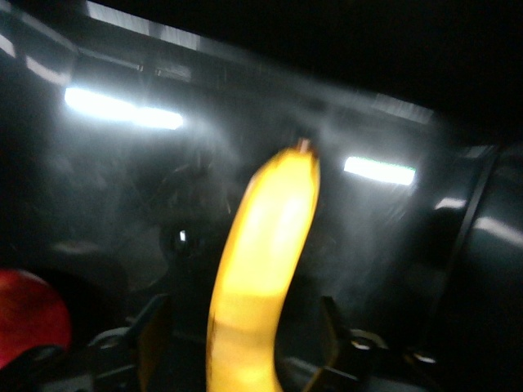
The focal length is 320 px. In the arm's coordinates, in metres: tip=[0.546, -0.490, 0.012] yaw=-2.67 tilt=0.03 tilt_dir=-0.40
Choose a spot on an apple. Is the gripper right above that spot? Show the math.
Apple: pixel (35, 320)
Where the gripper would land: (244, 319)
Gap right in the picture ≈ -0.098 m
Gap up in the picture ≈ 0.008 m
Picture right, in the arm's axes = (cos(yaw), sin(yaw)) = (cos(-2.67), sin(-2.67)) = (-0.891, -0.454)
Picture up, in the arm's axes = (-sin(yaw), cos(yaw)) = (0.454, -0.891)
Move = gap right × picture right + gap up × picture up = -0.098 × (-0.891, -0.454) + 0.008 × (0.454, -0.891) = (0.091, 0.037) m
Goal = tip + move = (0.546, -0.490) + (0.091, 0.037) = (0.637, -0.453) m
Length of the move = √(0.091² + 0.037²) = 0.098 m
Lined up (within 0.02 m)? 0.098 ≥ 0.02, so no
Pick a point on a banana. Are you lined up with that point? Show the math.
Banana: pixel (271, 224)
Where the gripper would land: (244, 319)
Gap right in the picture ≈ 0.015 m
Gap up in the picture ≈ 0.054 m
Picture right, in the arm's axes = (cos(yaw), sin(yaw)) = (cos(-2.67), sin(-2.67)) = (-0.891, -0.454)
Picture up, in the arm's axes = (-sin(yaw), cos(yaw)) = (0.454, -0.891)
Move = gap right × picture right + gap up × picture up = 0.015 × (-0.891, -0.454) + 0.054 × (0.454, -0.891) = (0.011, -0.055) m
Goal = tip + move = (0.546, -0.490) + (0.011, -0.055) = (0.557, -0.545) m
Length of the move = √(0.011² + (-0.055)²) = 0.056 m
Lined up (within 0.02 m)? 0.056 ≥ 0.02, so no
